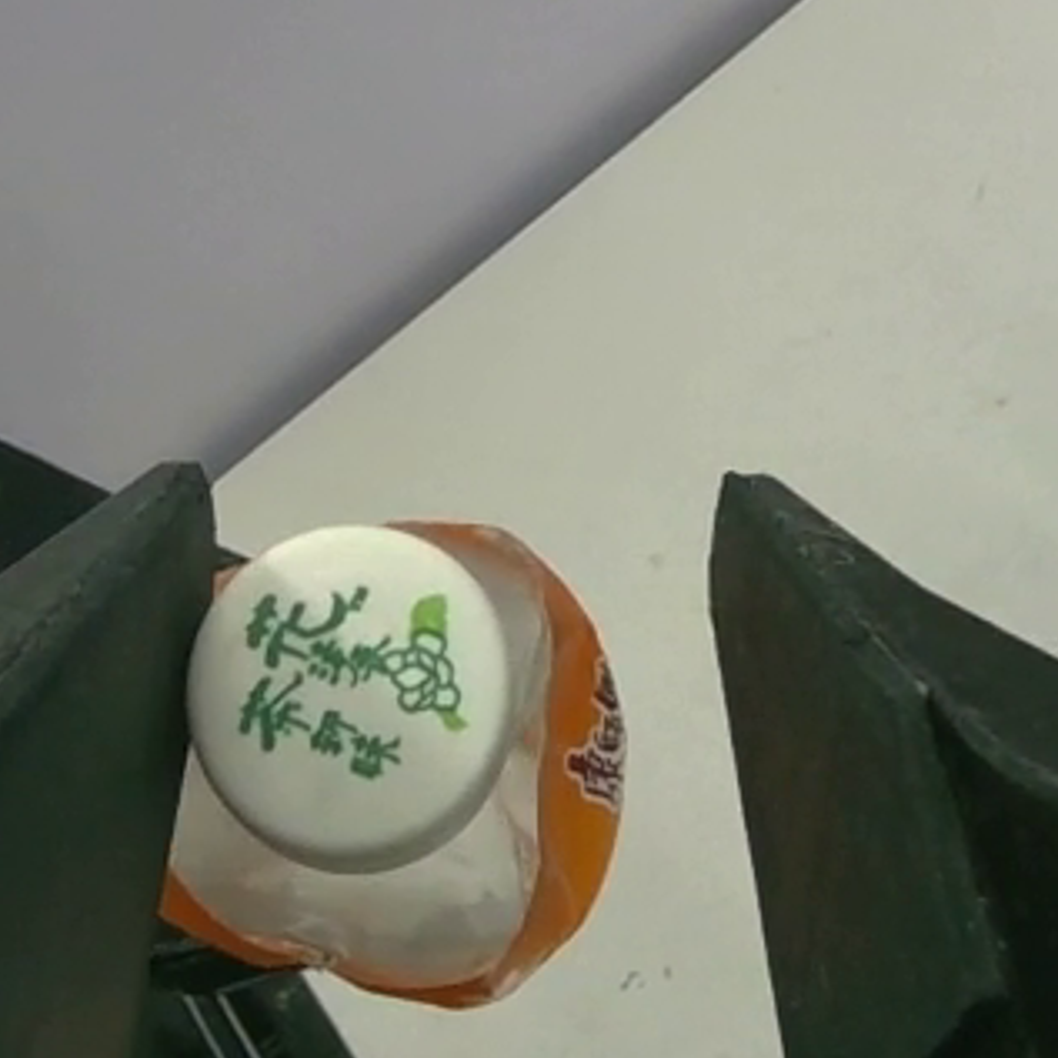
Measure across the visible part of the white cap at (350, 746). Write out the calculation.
Actual size ≈ 3.0 cm
Edge pixels: (350, 529), (350, 872)
Size in pixels = 872 - 529 = 343 px
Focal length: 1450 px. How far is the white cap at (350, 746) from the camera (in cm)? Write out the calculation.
Depth = focal length * actual size / size in pixels = 1450 * 3.0 / 343 = 12.7 cm
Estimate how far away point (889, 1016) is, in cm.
8.5
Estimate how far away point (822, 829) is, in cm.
10.1
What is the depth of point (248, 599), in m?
0.13
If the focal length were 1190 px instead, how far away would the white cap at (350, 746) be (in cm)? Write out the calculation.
Depth = focal length * actual size / size in pixels = 1190 * 3.0 / 343 = 10.4 cm
